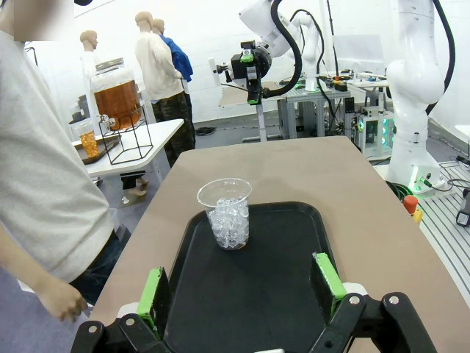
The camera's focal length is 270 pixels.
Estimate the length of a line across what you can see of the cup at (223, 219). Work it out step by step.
Physical size ≈ 12.5 cm
Edges: (223, 178), (223, 248)
Size in pixels = 248 - 178 = 70 px
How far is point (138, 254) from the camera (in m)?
0.49
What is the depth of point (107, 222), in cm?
61.5
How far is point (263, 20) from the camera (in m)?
0.62
